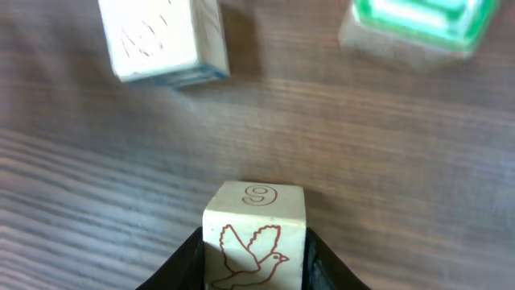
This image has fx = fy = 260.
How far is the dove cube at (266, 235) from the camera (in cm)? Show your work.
Physical span ≈ 3.0 cm
Opposite edges: (203, 235), (305, 235)
Span in pixels = 305 − 203 = 102 px
Distance from the camera = focal length × physical span / span in pixels = 260 × 3.0 / 102 = 7.6 cm
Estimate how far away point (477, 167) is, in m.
0.090
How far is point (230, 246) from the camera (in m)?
0.078
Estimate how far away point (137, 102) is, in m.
0.115
